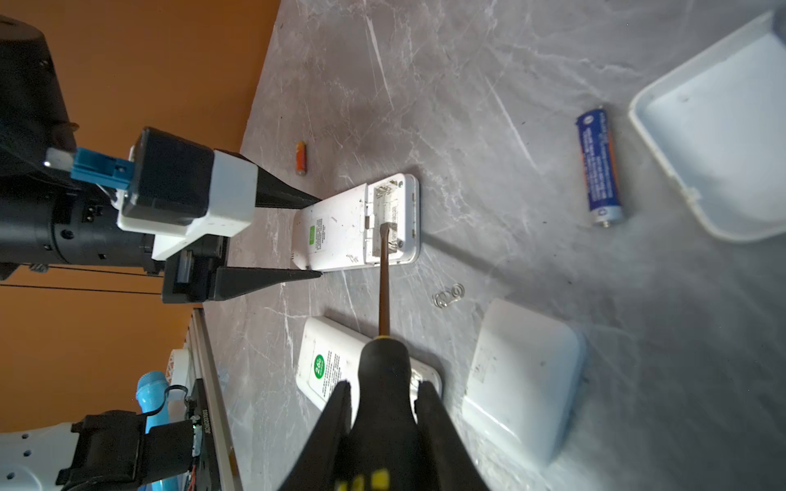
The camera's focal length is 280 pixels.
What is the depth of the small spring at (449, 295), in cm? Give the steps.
Real size: about 1.9 cm
Endpoints: (434, 303), (464, 288)
Apparent size = sqrt((464 - 434)^2 + (303 - 288)^2) = 34 px
Distance from the camera = focal length * real size / apparent size = 280 * 1.9 / 34 = 15.6 cm
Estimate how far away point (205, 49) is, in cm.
53.6
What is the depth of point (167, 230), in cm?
12.7
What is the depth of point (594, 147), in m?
0.105
